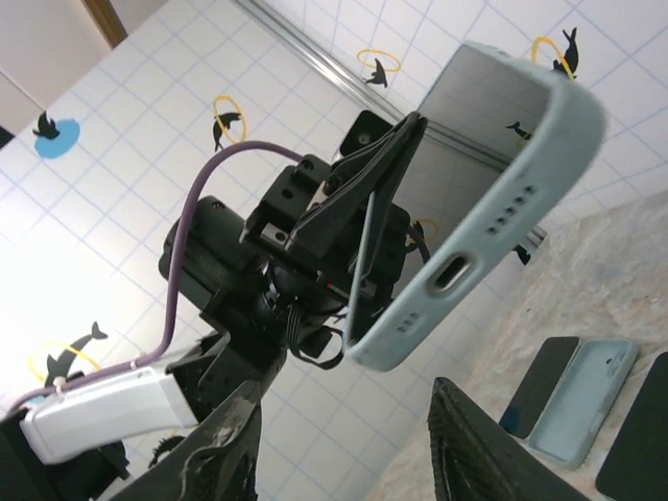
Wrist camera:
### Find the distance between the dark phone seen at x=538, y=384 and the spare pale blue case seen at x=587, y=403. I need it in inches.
3.4

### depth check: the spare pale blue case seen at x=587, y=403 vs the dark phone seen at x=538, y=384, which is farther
dark phone

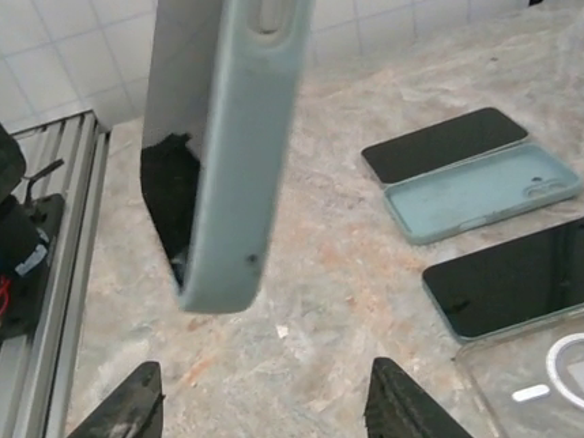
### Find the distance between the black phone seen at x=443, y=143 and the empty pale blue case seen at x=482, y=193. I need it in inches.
3.1

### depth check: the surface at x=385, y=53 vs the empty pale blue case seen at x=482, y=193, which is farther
surface at x=385, y=53

